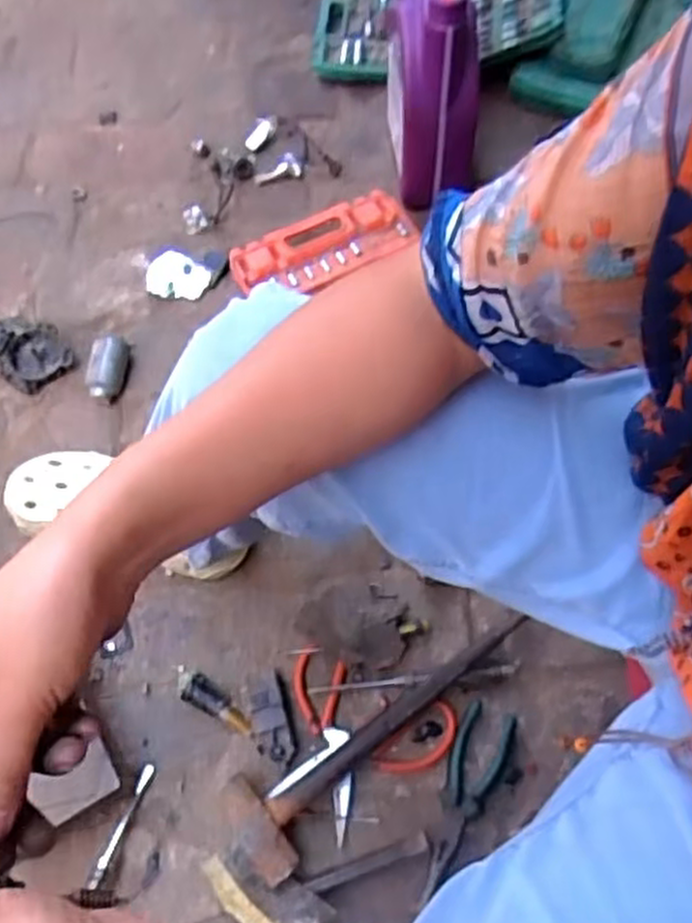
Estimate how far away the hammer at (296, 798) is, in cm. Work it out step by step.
Edge pixels: (519, 613), (267, 884)
True size parallel to the image plane ≈ 37.2 cm
Size in pixels = √((519 − 267)² + (884 − 613)²) = 370 px
Focal length ≈ 770 px
Distance from the camera = focal length × true size ÷ size in pixels = 770 × 37.2 ÷ 370 = 77.4 cm
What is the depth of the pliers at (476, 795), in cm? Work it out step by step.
Edge pixels: (481, 715), (424, 890)
True size parallel to the image plane ≈ 18.2 cm
Size in pixels = √((481 − 424)² + (890 − 715)²) = 184 px
Distance from the camera = focal length × true size ÷ size in pixels = 770 × 18.2 ÷ 184 = 76.2 cm
